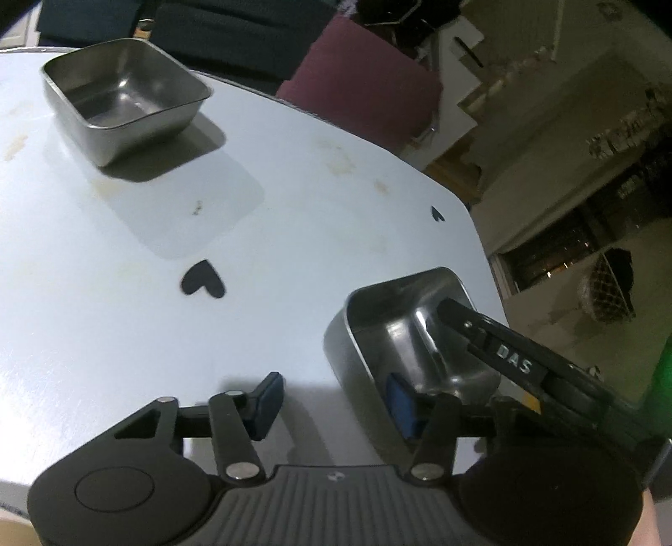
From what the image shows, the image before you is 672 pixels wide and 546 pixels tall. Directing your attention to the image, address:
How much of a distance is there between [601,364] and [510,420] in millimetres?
2026

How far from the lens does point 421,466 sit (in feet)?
0.200

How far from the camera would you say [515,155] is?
80.43 inches

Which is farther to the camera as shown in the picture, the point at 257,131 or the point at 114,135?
the point at 257,131

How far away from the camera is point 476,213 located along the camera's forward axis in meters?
2.386

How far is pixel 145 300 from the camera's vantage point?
0.479 ft

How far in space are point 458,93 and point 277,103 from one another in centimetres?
180.4

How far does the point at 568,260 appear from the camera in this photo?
1747 millimetres

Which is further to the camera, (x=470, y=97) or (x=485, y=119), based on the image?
(x=485, y=119)

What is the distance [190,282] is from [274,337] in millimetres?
59

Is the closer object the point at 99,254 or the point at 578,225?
the point at 99,254

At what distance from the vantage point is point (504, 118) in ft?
5.703

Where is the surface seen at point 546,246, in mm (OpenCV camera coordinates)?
(1553, -447, 1903)

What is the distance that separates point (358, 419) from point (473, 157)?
264.0 cm

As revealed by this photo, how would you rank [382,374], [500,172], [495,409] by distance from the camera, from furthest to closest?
[500,172] > [382,374] > [495,409]

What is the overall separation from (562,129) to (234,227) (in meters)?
2.632

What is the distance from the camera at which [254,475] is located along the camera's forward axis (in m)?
0.058

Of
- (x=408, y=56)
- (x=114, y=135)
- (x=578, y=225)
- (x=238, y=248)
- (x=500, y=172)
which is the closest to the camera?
(x=114, y=135)

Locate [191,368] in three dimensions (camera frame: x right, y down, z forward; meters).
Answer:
(-0.073, 0.031, 0.148)

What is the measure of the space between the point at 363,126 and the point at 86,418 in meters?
1.782

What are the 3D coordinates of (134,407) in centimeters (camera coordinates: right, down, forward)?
(-9.5, 4.7, 12.2)

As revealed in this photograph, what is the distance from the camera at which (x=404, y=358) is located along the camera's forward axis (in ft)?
0.774

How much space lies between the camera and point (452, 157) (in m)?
2.239
